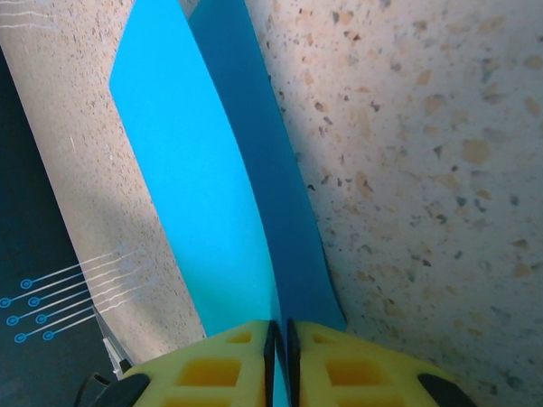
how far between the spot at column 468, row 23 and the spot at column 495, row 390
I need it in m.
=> 0.065
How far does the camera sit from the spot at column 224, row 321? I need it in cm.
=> 15.0
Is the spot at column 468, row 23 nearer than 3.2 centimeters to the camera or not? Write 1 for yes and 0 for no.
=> 0
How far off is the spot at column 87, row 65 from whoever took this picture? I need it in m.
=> 0.212
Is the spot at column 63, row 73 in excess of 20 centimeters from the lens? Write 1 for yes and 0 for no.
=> 1
